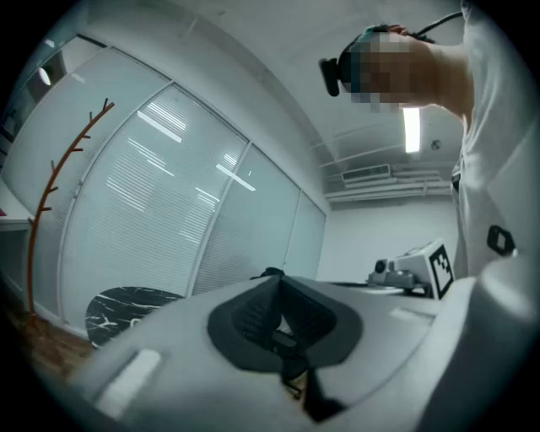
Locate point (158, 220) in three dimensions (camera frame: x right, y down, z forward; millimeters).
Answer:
(-862, 43, 782)

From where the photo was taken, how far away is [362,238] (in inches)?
82.42

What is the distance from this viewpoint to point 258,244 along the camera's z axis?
1.401 metres

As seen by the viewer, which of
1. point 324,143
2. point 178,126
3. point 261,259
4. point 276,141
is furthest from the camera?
point 324,143

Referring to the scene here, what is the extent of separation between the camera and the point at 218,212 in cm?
109.6

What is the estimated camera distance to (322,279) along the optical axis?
2.169m

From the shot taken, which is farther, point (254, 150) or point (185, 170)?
point (254, 150)

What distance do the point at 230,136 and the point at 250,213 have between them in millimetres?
884

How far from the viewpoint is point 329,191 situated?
2640 millimetres

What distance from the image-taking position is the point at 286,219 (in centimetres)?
173.9

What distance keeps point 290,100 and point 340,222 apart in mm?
2594

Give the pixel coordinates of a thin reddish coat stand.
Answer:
(45, 196)

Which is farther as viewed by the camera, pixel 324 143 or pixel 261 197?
pixel 324 143

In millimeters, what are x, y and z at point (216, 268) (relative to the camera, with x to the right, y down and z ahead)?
(-503, 492, 1061)

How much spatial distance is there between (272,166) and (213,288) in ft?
5.089

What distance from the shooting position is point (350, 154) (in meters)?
2.083

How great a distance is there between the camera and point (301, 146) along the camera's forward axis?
210.7 cm

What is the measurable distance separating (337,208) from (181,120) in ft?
9.856
